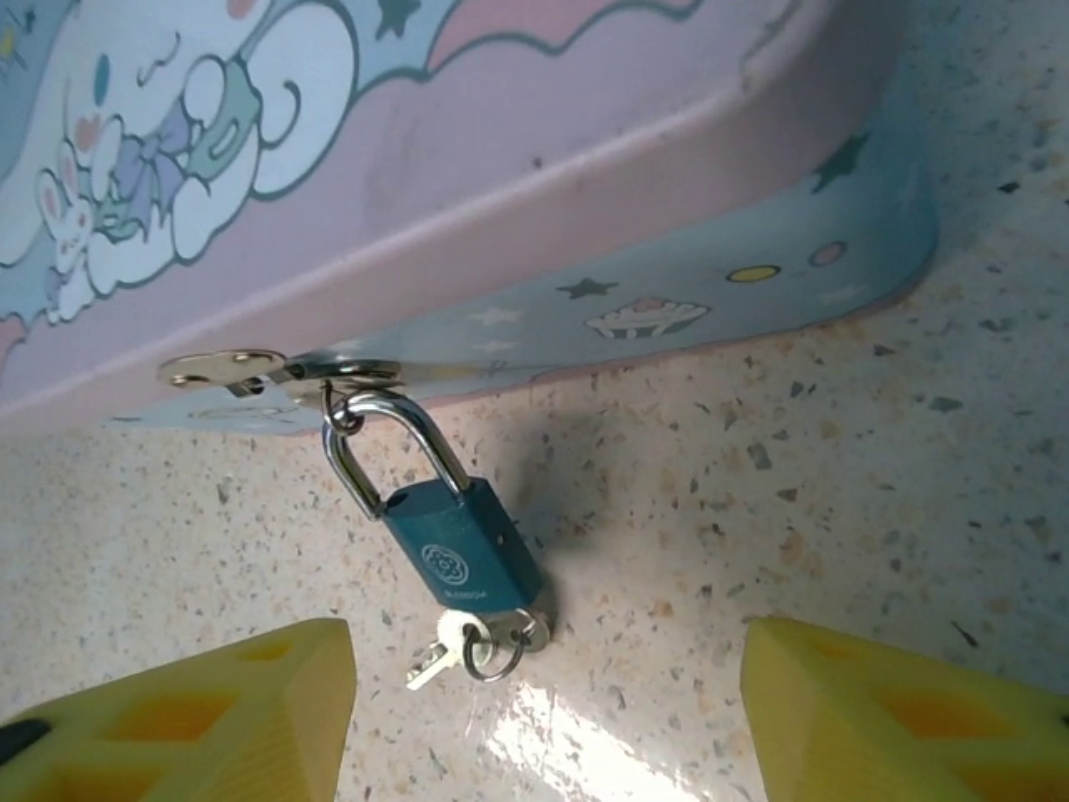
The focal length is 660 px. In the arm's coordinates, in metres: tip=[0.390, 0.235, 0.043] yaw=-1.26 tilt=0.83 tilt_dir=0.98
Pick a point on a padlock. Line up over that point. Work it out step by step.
Padlock: at (451, 525)
Spot straight below the gripper: (646, 619)
Offset right in the picture ≈ -0.022 m
Offset up in the picture ≈ 0.017 m
Picture right, in the arm's axes = (cos(yaw), sin(yaw)) = (cos(-1.26), sin(-1.26)) = (0.306, -0.952)
Picture up, in the arm's axes = (-sin(yaw), cos(yaw)) = (0.952, 0.306)
Move = offset right * picture right + offset up * picture up = -0.022 * (0.306, -0.952) + 0.017 * (0.952, 0.306) = (0.009, 0.026) m
New position = tip + move = (0.390, 0.235) + (0.009, 0.026) = (0.399, 0.261) m
Distance to move = sqrt(0.009^2 + 0.026^2) = 0.028 m
Lined up to begin with (within 0.02 m)? 0.028 >= 0.02, so no
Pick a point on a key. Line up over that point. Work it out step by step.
Key: at (443, 655)
Spot straight below the gripper: (646, 619)
Offset right in the picture ≈ -0.048 m
Offset up in the picture ≈ -0.012 m
Picture right, in the arm's axes = (cos(yaw), sin(yaw)) = (cos(-1.26), sin(-1.26)) = (0.306, -0.952)
Picture up, in the arm's axes = (-sin(yaw), cos(yaw)) = (0.952, 0.306)
Move = offset right * picture right + offset up * picture up = -0.048 * (0.306, -0.952) + (-0.012) * (0.952, 0.306) = (-0.026, 0.042) m
New position = tip + move = (0.390, 0.235) + (-0.026, 0.042) = (0.364, 0.277) m
Distance to move = sqrt((-0.026)^2 + 0.042^2) = 0.049 m
Lined up to begin with (within 0.02 m)? 0.049 >= 0.02, so no
